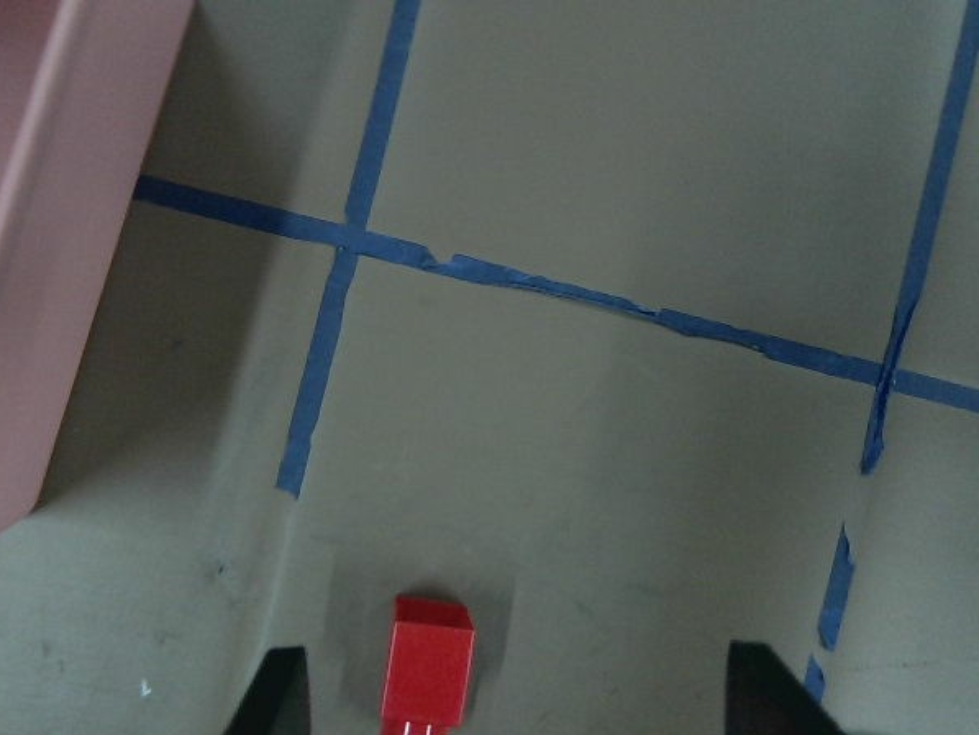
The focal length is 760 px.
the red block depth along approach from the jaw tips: 12.5 centimetres.
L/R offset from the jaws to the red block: Left by 2.2 centimetres.
